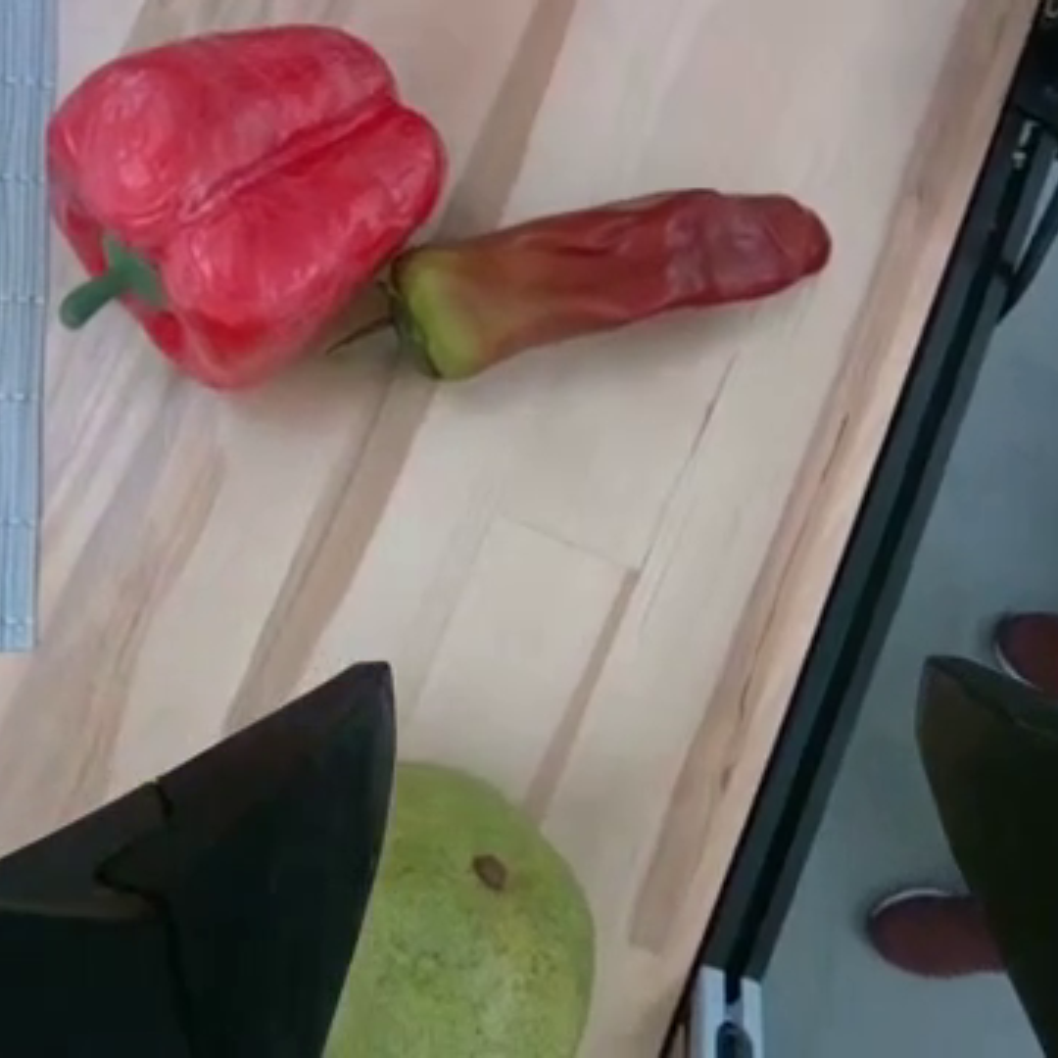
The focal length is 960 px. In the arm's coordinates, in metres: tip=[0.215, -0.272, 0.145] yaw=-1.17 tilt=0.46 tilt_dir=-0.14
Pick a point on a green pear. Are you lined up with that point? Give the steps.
Green pear: at (468, 927)
Spot straight below the gripper: (468, 630)
Offset right in the picture ~ -0.009 m
Offset up in the picture ~ -0.057 m
Picture right, in the arm's axes = (cos(yaw), sin(yaw)) = (cos(-1.17), sin(-1.17)) = (0.390, -0.921)
Picture up, in the arm's axes = (-sin(yaw), cos(yaw)) = (0.921, 0.390)
Move = offset right * picture right + offset up * picture up = -0.009 * (0.390, -0.921) + (-0.057) * (0.921, 0.390) = (-0.056, -0.014) m
New position = tip + move = (0.215, -0.272) + (-0.056, -0.014) = (0.159, -0.286) m
Distance to move = sqrt((-0.056)**2 + (-0.014)**2) = 0.058 m
Lined up (within 0.02 m)? 0.058 >= 0.02, so no
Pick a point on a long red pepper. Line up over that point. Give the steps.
Long red pepper: at (606, 265)
Spot straight below the gripper: (468, 630)
Offset right in the picture ~ 0.029 m
Offset up in the picture ~ 0.092 m
Picture right, in the arm's axes = (cos(yaw), sin(yaw)) = (cos(-1.17), sin(-1.17)) = (0.390, -0.921)
Picture up, in the arm's axes = (-sin(yaw), cos(yaw)) = (0.921, 0.390)
Move = offset right * picture right + offset up * picture up = 0.029 * (0.390, -0.921) + 0.092 * (0.921, 0.390) = (0.096, 0.009) m
New position = tip + move = (0.215, -0.272) + (0.096, 0.009) = (0.311, -0.263) m
Distance to move = sqrt(0.096**2 + 0.009**2) = 0.096 m
Lined up to begin with (within 0.02 m)? 0.096 >= 0.02, so no
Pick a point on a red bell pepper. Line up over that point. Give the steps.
Red bell pepper: at (236, 192)
Spot straight below the gripper: (468, 630)
Offset right in the picture ~ -0.057 m
Offset up in the picture ~ 0.094 m
Picture right, in the arm's axes = (cos(yaw), sin(yaw)) = (cos(-1.17), sin(-1.17)) = (0.390, -0.921)
Picture up, in the arm's axes = (-sin(yaw), cos(yaw)) = (0.921, 0.390)
Move = offset right * picture right + offset up * picture up = -0.057 * (0.390, -0.921) + 0.094 * (0.921, 0.390) = (0.064, 0.089) m
New position = tip + move = (0.215, -0.272) + (0.064, 0.089) = (0.279, -0.183) m
Distance to move = sqrt(0.064**2 + 0.089**2) = 0.110 m
Lined up to begin with (within 0.02 m)? 0.110 >= 0.02, so no
